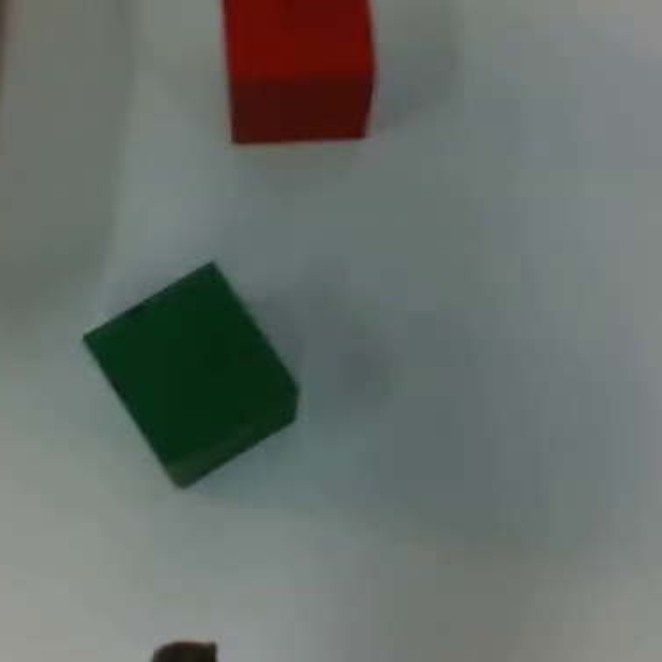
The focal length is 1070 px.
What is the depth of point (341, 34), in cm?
35.4
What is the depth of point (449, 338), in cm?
38.3
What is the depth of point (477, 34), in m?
0.410
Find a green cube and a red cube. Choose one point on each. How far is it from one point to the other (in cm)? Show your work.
Green cube: at (191, 375), depth ≈ 33.0 cm
Red cube: at (299, 52), depth ≈ 35.3 cm
Gap across the image ≈ 11.2 cm
Depth gap = 35.3 - 33.0 = 2.3 cm
Total distance = sqrt(gap across the image^2 + depth gap^2) = sqrt(11.2^2 + 2.3^2) = 11.4 cm
